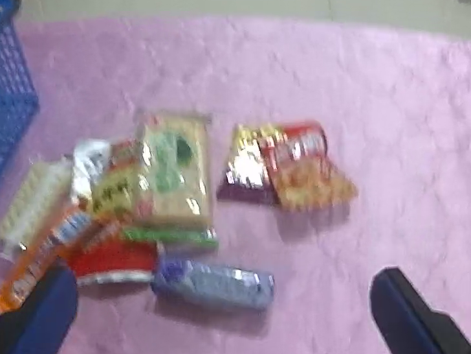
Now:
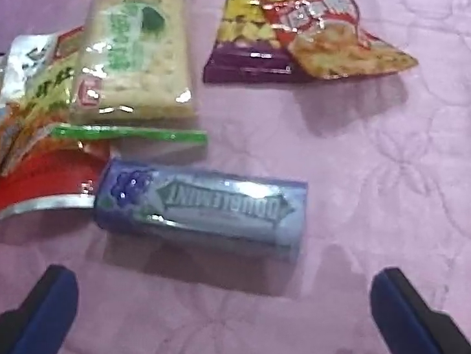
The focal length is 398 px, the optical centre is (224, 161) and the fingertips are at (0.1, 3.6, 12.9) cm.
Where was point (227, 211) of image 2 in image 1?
[228, 289]
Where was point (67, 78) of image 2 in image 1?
[127, 191]
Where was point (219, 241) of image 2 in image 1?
[223, 304]
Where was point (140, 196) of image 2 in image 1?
[179, 278]
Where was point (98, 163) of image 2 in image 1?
[149, 251]
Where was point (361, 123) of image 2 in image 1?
[315, 234]
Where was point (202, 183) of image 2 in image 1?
[214, 271]
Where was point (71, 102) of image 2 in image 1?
[133, 211]
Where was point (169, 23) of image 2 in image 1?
[194, 152]
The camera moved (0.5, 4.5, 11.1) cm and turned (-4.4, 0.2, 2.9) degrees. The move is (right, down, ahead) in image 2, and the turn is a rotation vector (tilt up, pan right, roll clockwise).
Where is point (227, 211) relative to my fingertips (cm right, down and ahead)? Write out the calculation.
Match in image 1: (228, 289)
Lens distortion: too large to triangulate
Depth by eye ≈ 13.8 cm
Right of the camera = (x − centre x) × depth ÷ focal length = (227 − 224) × 13.8 ÷ 398 = 0.1 cm
Down from the camera = (y − centre y) × depth ÷ focal length = (211 − 161) × 13.8 ÷ 398 = 1.7 cm
Offset = (right, down, depth) − fingertips = (0.1, 1.7, 13.8) − (0.1, 3.6, 12.9) = (0.0, -1.9, 0.9) cm
Would the fingertips close on that exact spot? maybe
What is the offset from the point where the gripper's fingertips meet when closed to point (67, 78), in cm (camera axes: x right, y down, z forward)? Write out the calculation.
Match in image 1: (127, 191)
Lens distortion: too large to triangulate
Depth by eye ≈ 18.8 cm
Right of the camera ≈ -7.9 cm
Down from the camera ≈ -4.2 cm
Offset = (right, down, depth) − fingertips = (-7.9, -4.2, 18.8) − (0.1, 3.6, 12.9) = (-8.0, -7.8, 5.9) cm
Would the fingertips close on that exact spot? no
